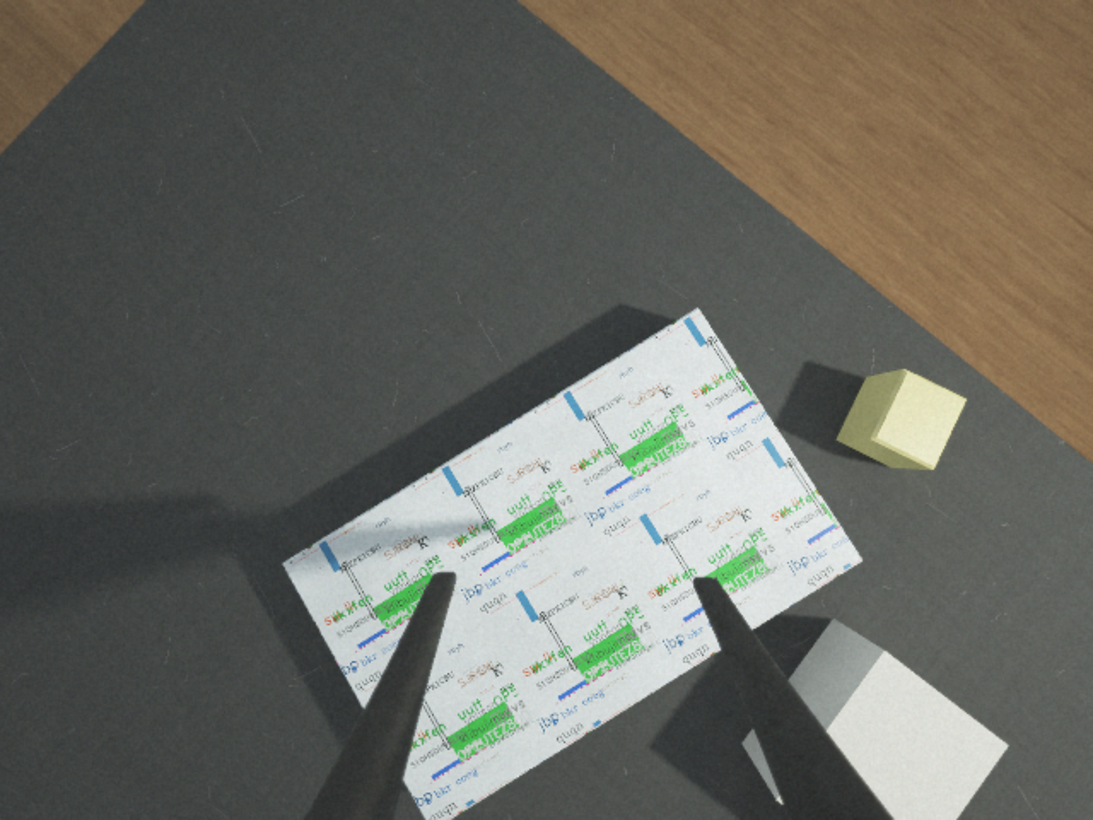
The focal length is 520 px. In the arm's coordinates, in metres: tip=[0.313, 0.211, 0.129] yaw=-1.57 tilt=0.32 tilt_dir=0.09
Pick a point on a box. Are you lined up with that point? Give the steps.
Box: pixel (574, 561)
Going straight down, the gripper lands at: (570, 545)
Gap right in the picture ~ 0.002 m
Gap up in the picture ~ -0.006 m
Picture right, in the arm's axes = (cos(yaw), sin(yaw)) = (cos(-1.57), sin(-1.57)) = (0.001, -1.000)
Picture up, in the arm's axes = (-sin(yaw), cos(yaw)) = (1.000, 0.001)
Move = gap right * picture right + gap up * picture up = 0.002 * (0.001, -1.000) + (-0.006) * (1.000, 0.001) = (-0.006, -0.002) m
New position = tip + move = (0.313, 0.211) + (-0.006, -0.002) = (0.307, 0.209) m
Length of the move = sqrt((-0.006)**2 + (-0.002)**2) = 0.006 m
Lined up (within 0.02 m)? 0.006 < 0.02, so yes
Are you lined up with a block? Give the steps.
Block: pixel (890, 728)
Going straight down, the gripper lands at: (570, 545)
Gap right in the picture ~ 0.117 m
Gap up in the picture ~ -0.061 m
Picture right, in the arm's axes = (cos(yaw), sin(yaw)) = (cos(-1.57), sin(-1.57)) = (0.001, -1.000)
Picture up, in the arm's axes = (-sin(yaw), cos(yaw)) = (1.000, 0.001)
Move = gap right * picture right + gap up * picture up = 0.117 * (0.001, -1.000) + (-0.061) * (1.000, 0.001) = (-0.061, -0.117) m
New position = tip + move = (0.313, 0.211) + (-0.061, -0.117) = (0.252, 0.094) m
Length of the move = sqrt((-0.061)**2 + (-0.117)**2) = 0.132 m
Lined up (within 0.02 m)? 0.132 >= 0.02, so no
